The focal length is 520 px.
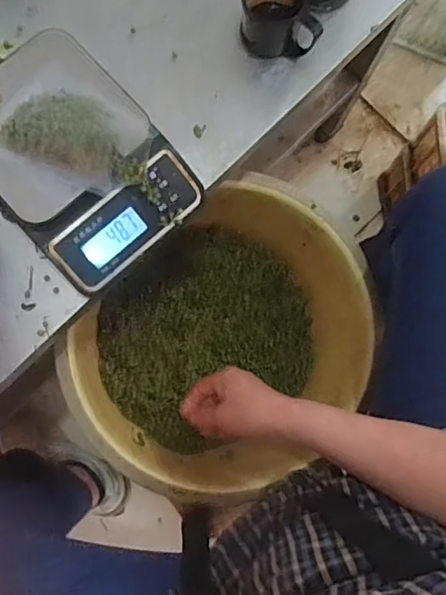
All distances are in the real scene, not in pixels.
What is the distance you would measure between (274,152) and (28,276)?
43.1cm

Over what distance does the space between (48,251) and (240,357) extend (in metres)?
0.328

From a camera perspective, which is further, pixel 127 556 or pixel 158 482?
pixel 158 482

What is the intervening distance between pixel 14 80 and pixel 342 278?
41.6 centimetres

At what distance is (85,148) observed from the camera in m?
0.421

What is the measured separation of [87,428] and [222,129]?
13.52 inches

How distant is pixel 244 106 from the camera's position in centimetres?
52.7

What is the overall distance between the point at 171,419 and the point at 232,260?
22.7cm

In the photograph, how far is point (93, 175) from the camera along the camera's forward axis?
0.425 m

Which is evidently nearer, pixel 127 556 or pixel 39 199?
pixel 39 199

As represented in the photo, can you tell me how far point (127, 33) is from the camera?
0.542m

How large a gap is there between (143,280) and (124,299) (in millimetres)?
37

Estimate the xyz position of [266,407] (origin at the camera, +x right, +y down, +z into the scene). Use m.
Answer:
(0.043, 0.108, 0.502)

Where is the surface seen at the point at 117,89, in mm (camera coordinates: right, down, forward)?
(-96, -188, 467)

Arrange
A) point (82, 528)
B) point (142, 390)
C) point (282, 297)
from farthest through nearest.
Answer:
1. point (82, 528)
2. point (282, 297)
3. point (142, 390)

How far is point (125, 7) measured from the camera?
0.550 metres

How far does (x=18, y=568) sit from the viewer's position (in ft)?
1.467

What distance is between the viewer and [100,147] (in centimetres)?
42.1

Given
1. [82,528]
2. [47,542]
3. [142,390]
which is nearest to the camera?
[47,542]

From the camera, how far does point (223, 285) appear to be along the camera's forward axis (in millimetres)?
704

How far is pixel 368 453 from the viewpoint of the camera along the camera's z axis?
426mm

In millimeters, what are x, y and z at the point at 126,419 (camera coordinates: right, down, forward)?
(-118, 151, 626)
